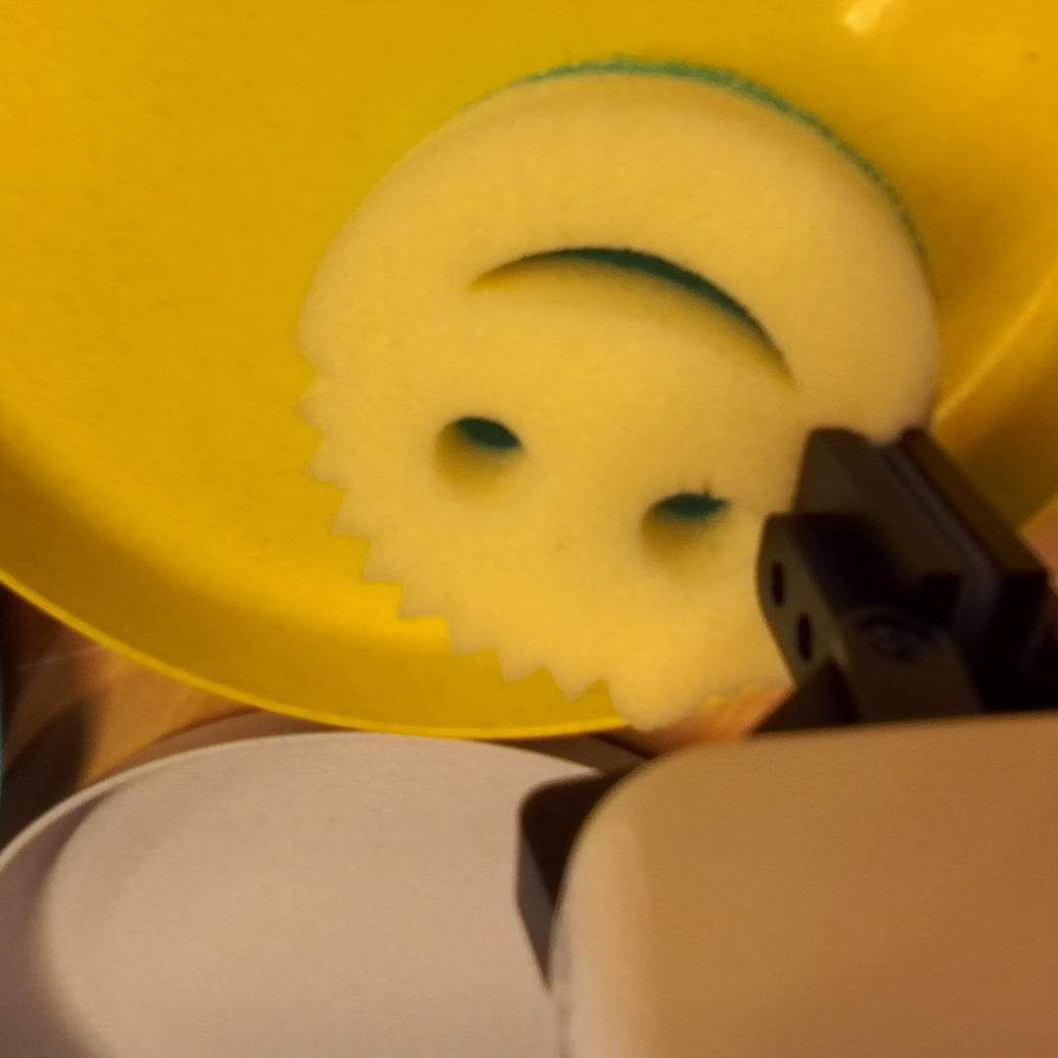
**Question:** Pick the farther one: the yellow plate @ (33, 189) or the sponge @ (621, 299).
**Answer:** the yellow plate

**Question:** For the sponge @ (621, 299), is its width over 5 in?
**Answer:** no

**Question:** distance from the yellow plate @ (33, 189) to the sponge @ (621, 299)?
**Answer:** about 11.0 cm

